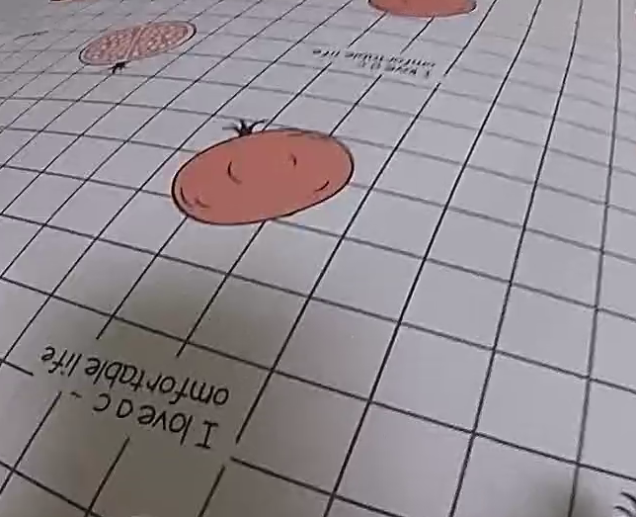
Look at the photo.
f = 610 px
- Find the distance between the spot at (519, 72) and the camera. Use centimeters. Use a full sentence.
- Measured from the camera, the spot at (519, 72) is 30.3cm away.
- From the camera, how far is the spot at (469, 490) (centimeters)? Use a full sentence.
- Relative to the camera, the spot at (469, 490) sits at a depth of 13.9cm.
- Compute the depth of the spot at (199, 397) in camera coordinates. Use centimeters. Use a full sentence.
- From the lens, the spot at (199, 397) is about 16.5cm away.
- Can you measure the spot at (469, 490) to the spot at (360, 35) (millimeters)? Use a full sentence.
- As the crow flies, the spot at (469, 490) to the spot at (360, 35) is 275mm.
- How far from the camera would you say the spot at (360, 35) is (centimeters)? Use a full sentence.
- From the viewpoint of this photo, the spot at (360, 35) is 33.8cm away.
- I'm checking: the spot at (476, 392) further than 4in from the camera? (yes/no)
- Yes.
